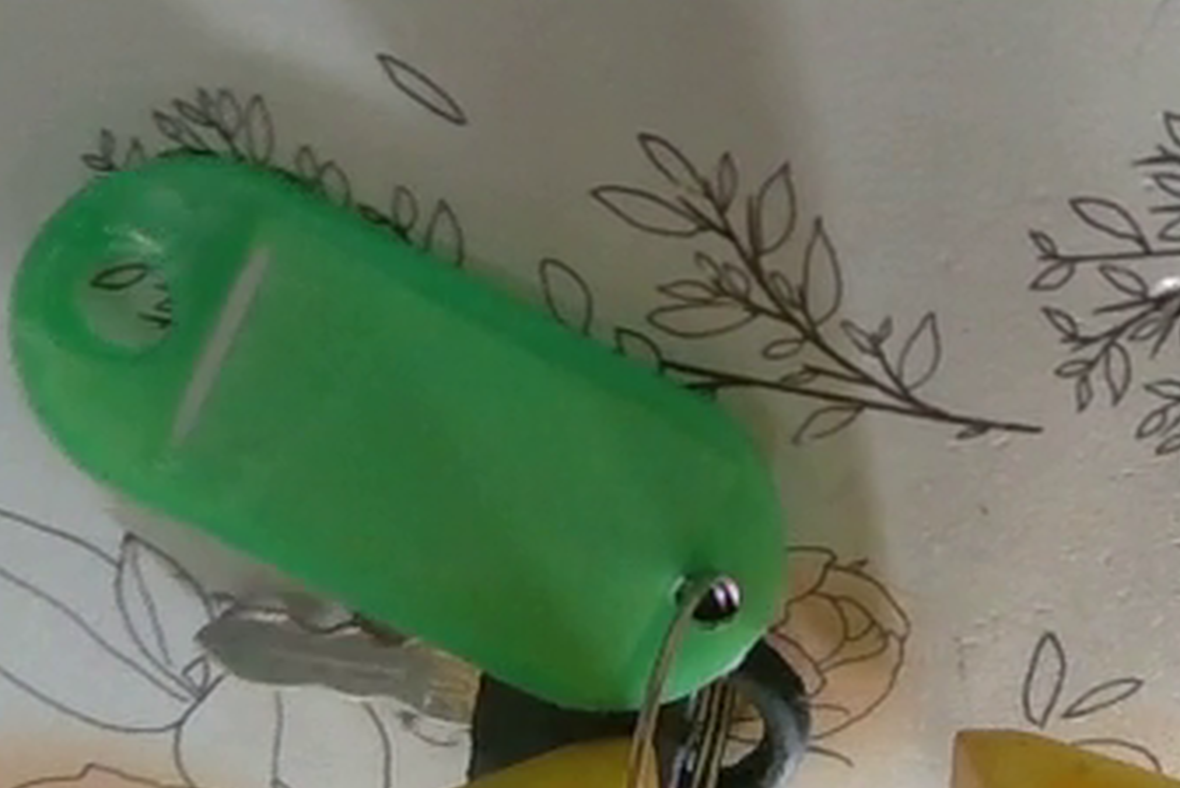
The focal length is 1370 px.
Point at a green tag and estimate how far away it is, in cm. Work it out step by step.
Location: (285, 379)
Endpoints: (30, 249), (769, 618)
Apparent size = √((769 - 30)² + (618 - 249)²) = 826 px
Physical size ≈ 5.0 cm
Distance from the camera = focal length × physical size / apparent size = 1370 × 5.0 / 826 = 8.3 cm
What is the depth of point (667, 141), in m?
0.08
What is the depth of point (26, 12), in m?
0.08
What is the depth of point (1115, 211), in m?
0.08
